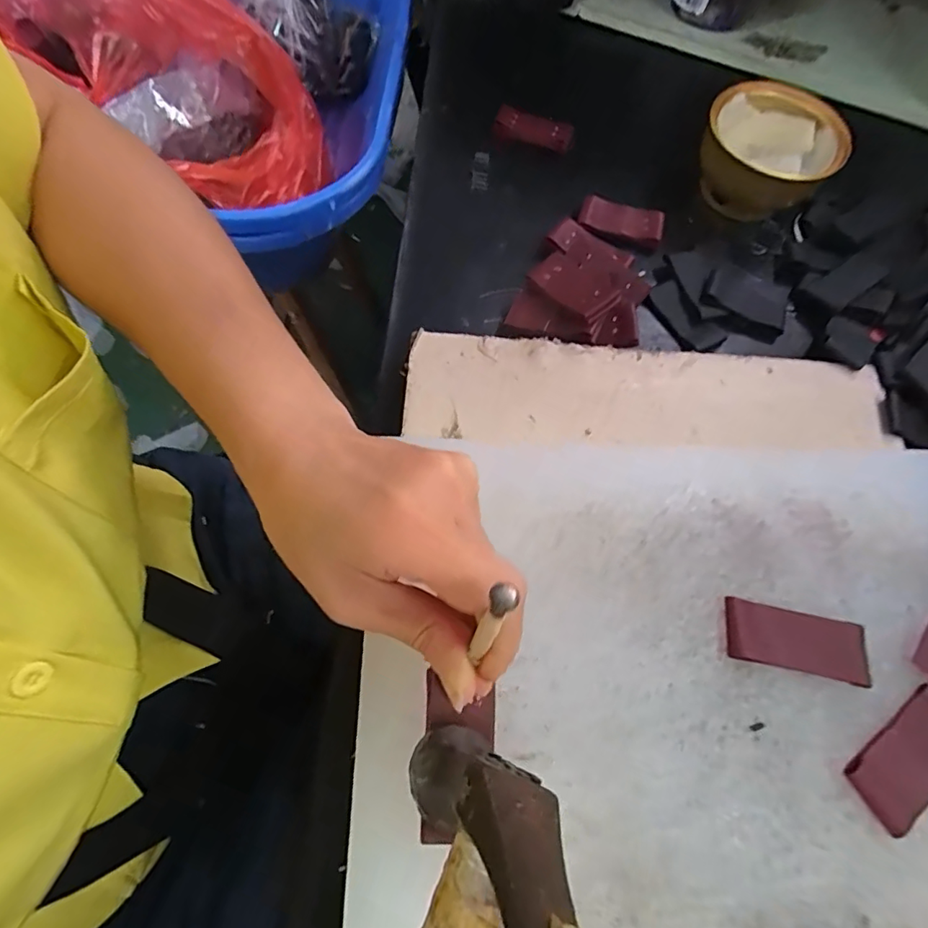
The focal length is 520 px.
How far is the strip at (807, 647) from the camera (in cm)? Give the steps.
Opposite edges: (725, 626), (867, 657)
Physical size: about 6.6 cm
Size in the image = sqrt((867 - 725)^2 + (657 - 626)^2) = 145 px
Depth = focal length * physical size / size in the image = 520 * 6.6 / 145 = 23.7 cm
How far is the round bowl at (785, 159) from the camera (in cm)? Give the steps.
Opposite edges: (699, 151), (851, 151)
Physical size: about 11.4 cm
Size in the image = 851 - 699 = 152 px
Depth = focal length * physical size / size in the image = 520 * 11.4 / 152 = 39.0 cm
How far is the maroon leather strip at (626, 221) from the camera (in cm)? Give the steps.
Opposite edges: (578, 212), (662, 233)
Physical size: about 6.4 cm
Size in the image = sqrt((662 - 578)^2 + (233 - 212)^2) = 87 px
Depth = focal length * physical size / size in the image = 520 * 6.4 / 87 = 38.3 cm
